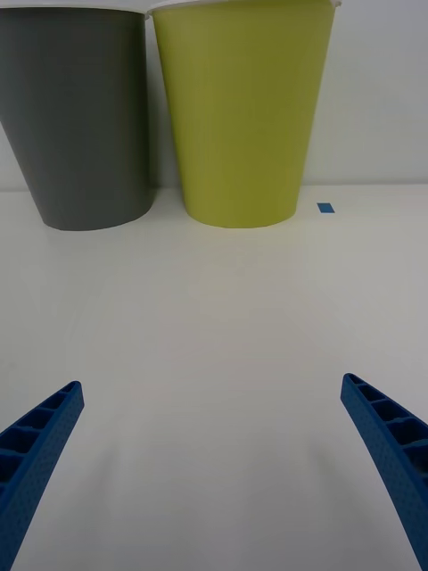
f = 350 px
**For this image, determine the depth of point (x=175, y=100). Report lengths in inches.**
Its depth is about 15.3 in.

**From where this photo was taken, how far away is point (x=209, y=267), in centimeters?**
It's 36.7 cm away.

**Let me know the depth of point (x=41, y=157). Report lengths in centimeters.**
The camera is 39.7 cm from point (x=41, y=157).

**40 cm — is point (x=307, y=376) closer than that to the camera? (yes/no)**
yes

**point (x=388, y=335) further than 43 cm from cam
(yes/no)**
no

